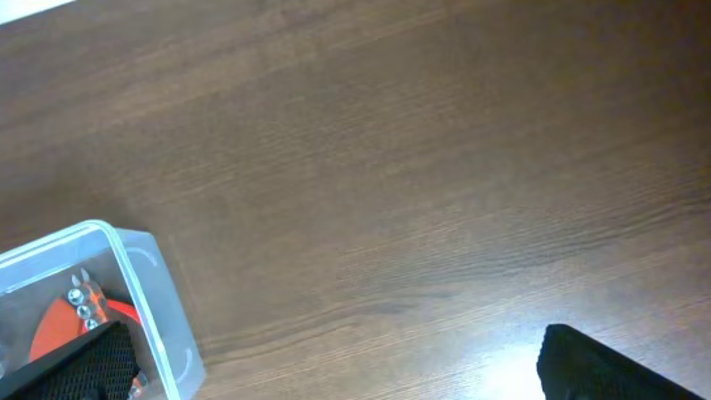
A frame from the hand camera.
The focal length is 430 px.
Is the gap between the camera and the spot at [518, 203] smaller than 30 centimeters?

No.

